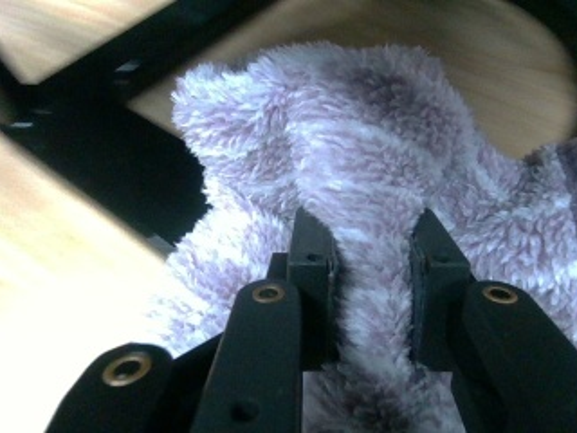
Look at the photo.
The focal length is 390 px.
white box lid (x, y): no white box lid in this image
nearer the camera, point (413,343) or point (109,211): point (413,343)
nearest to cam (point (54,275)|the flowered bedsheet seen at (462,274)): no flowered bedsheet visible
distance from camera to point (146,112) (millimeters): 177
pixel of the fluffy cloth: (365,154)
